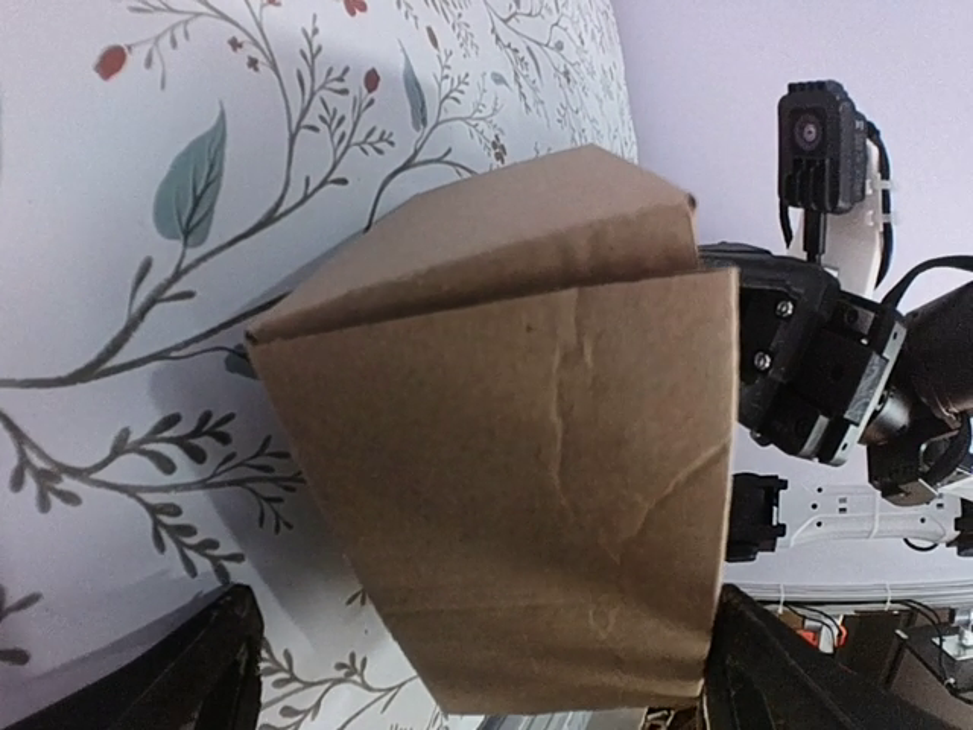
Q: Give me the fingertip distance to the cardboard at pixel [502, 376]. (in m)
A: The fingertips are 0.060 meters from the cardboard at pixel [502, 376].
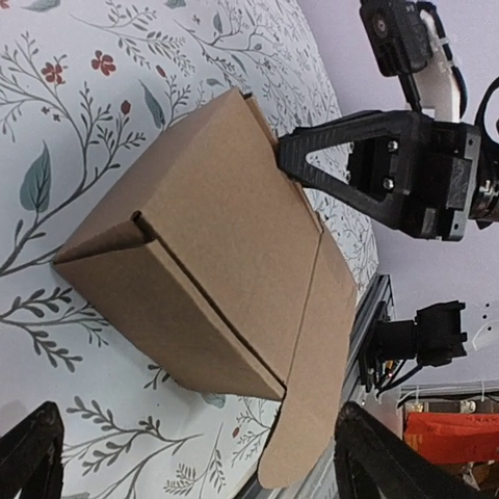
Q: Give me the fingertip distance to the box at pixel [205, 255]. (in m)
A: The fingertips are 0.056 meters from the box at pixel [205, 255].
